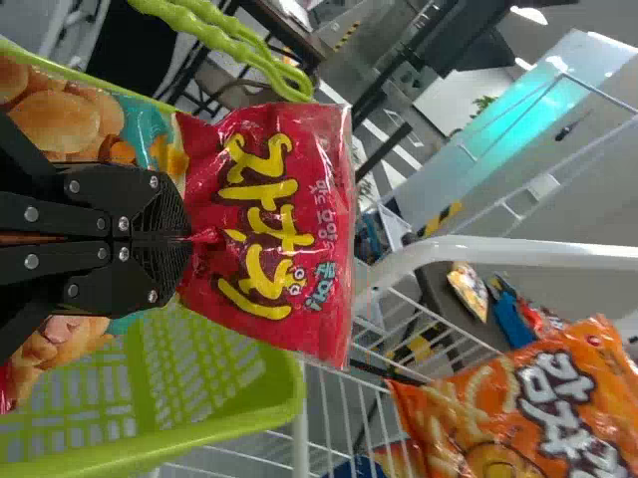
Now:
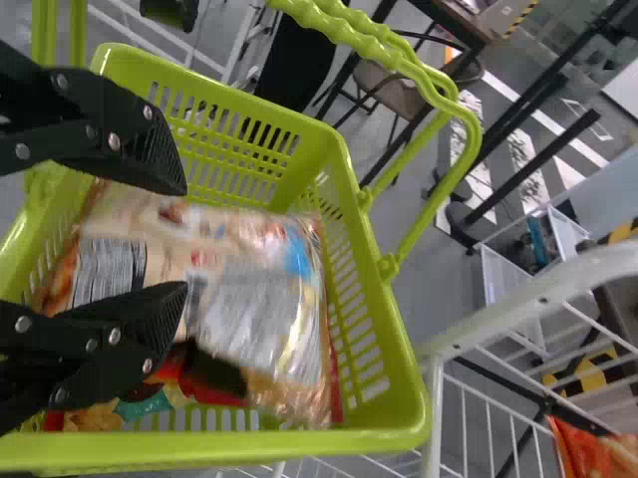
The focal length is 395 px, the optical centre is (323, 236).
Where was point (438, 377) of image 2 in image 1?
[301, 360]
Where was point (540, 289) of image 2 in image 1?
[376, 277]
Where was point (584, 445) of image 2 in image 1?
[410, 395]
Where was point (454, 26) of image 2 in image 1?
[290, 40]
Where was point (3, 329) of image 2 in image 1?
on the gripper
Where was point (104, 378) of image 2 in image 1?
on the gripper
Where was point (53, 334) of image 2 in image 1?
on the gripper
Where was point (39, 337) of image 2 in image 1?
on the gripper
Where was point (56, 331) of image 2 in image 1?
on the gripper
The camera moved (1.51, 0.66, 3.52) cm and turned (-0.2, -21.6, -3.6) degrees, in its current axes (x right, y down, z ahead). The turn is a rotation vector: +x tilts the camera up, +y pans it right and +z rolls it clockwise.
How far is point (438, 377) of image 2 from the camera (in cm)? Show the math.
In image 1: (301, 360)
Lens distortion: small
Corrected for the turn = (301, 360) rotated by (0.2, 21.6, 3.6) degrees = (446, 368)
Parallax in y = 368 - 377 = -9 px, too small to triangulate
Estimated depth: about 28.6 cm
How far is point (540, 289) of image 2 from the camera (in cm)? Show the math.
In image 1: (376, 277)
Lens distortion: small
Corrected for the turn = (376, 277) rotated by (0.2, 21.6, 3.6) degrees = (541, 290)
Parallax in x = 541 - 540 = 1 px, too small to triangulate
Estimated depth: about 23.7 cm
